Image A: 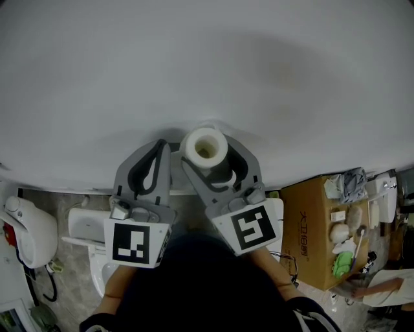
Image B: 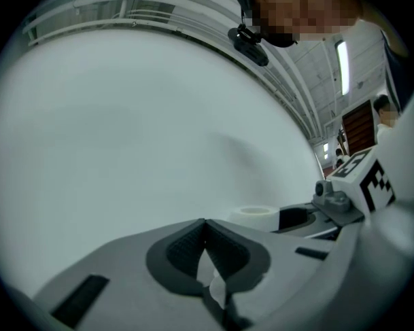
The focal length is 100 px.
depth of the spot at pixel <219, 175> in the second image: 192 millimeters.
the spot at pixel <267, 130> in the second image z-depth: 396 millimeters.
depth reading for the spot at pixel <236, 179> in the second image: 208 millimeters.
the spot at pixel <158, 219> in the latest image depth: 121 millimeters.
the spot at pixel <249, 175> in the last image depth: 233 millimeters.
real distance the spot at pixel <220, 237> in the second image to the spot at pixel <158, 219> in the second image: 91 millimeters.
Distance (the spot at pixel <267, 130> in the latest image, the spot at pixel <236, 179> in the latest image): 332 millimeters.
